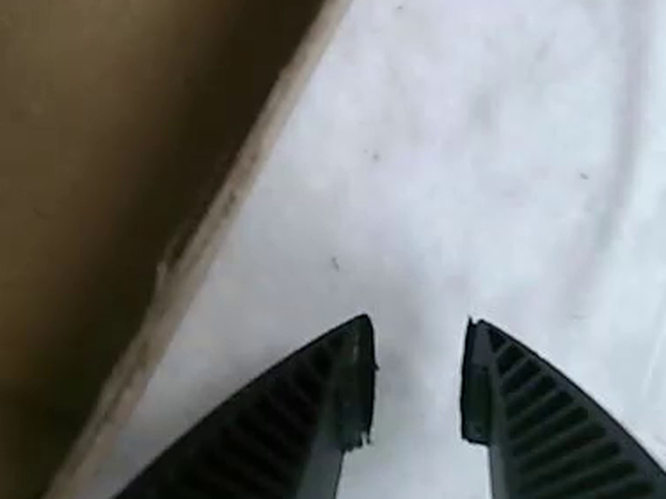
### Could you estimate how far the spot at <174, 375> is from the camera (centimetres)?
Maybe 15.8 cm.

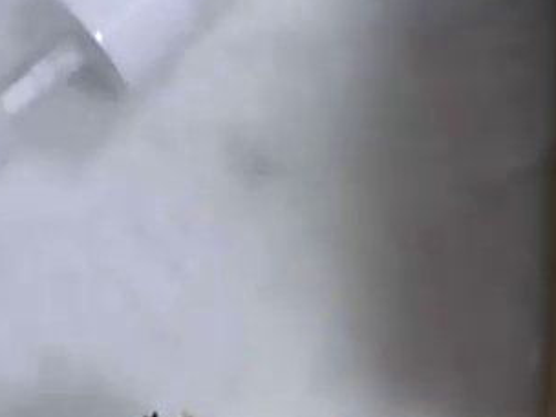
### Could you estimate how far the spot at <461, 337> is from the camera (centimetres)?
Maybe 15.0 cm.

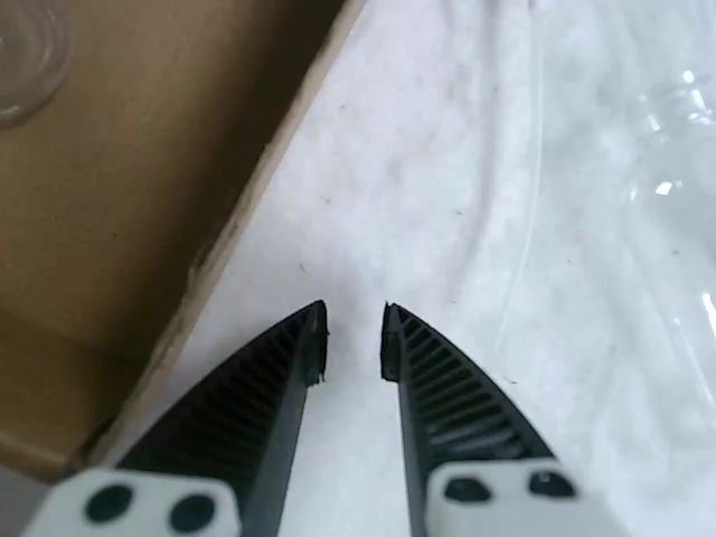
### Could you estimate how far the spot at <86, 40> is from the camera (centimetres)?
Maybe 14.4 cm.

